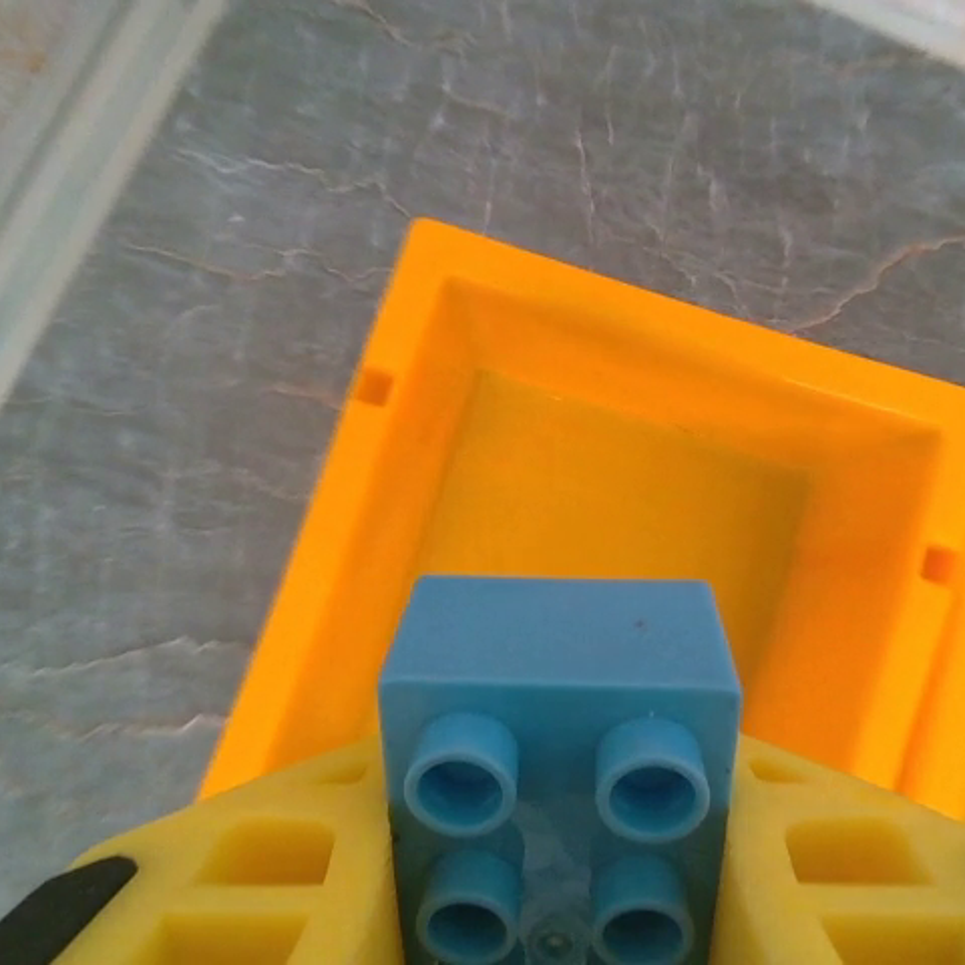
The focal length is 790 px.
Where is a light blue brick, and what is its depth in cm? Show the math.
Location: (561, 712)
Edges: (387, 770), (730, 770)
Apparent span = 730 − 387 = 343 px
Real span ≈ 3.0 cm
Depth = focal length × real span / apparent span = 790 × 3.0 / 343 = 6.9 cm
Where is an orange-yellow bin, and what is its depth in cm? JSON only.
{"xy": [551, 421], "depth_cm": 22.4}
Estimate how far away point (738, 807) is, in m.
0.073
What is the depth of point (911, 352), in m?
0.231
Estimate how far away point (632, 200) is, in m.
0.236
